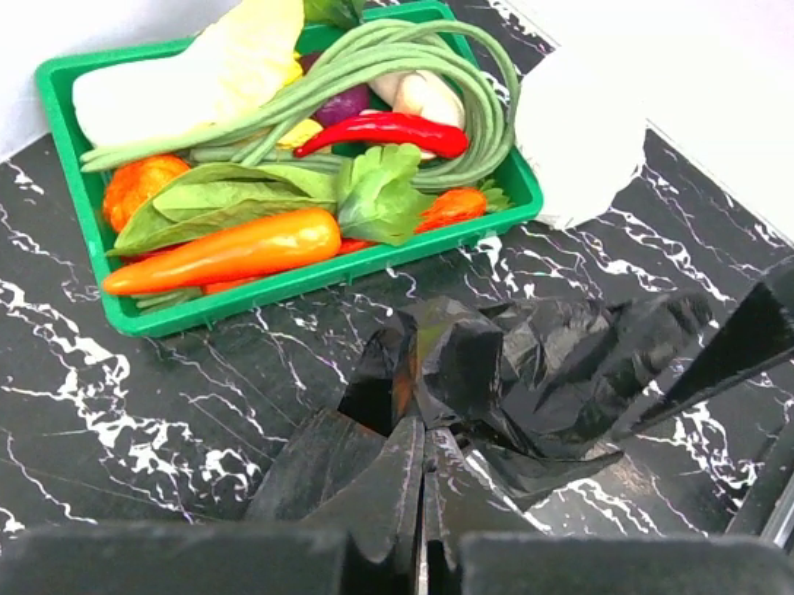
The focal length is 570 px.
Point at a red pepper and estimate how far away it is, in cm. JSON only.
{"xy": [384, 127], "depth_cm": 48.5}
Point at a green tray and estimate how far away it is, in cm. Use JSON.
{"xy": [56, 73], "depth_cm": 45.4}
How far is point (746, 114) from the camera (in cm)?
64.2
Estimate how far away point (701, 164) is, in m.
0.65
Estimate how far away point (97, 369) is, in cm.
45.5
